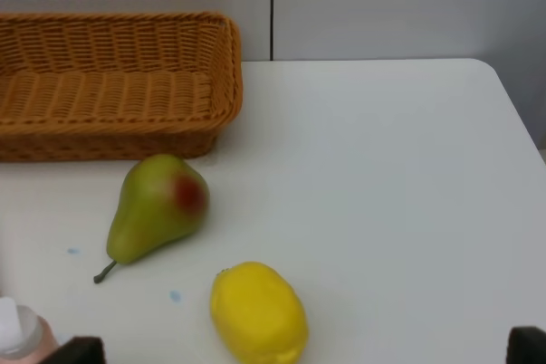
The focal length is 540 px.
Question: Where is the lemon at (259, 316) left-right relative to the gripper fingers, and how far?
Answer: 23 millimetres left

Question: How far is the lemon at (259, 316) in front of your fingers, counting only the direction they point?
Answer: around 212 millimetres

